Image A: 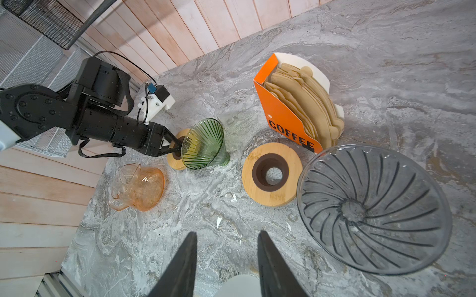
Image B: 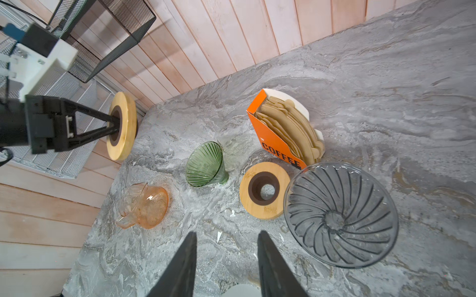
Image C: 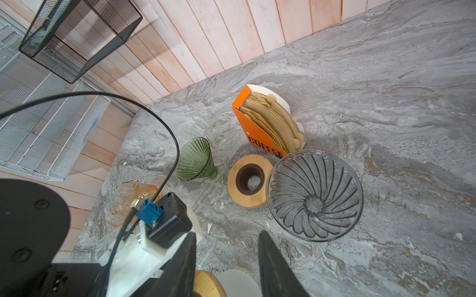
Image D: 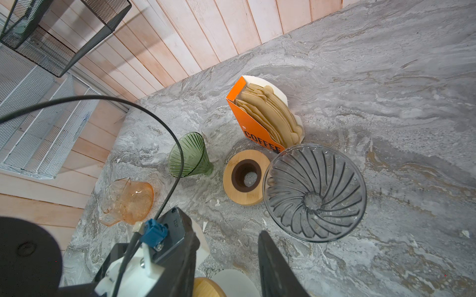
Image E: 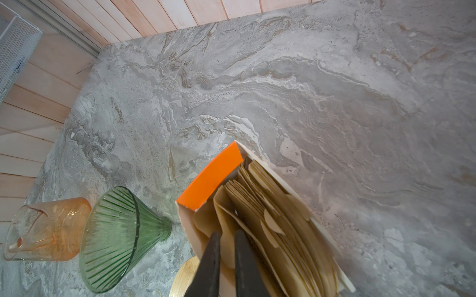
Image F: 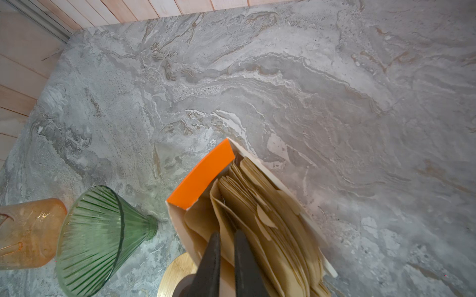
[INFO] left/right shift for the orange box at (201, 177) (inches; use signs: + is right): -0.6
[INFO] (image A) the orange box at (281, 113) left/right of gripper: right
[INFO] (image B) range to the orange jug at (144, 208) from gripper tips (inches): 15.8
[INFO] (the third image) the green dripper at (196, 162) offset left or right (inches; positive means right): -2.7
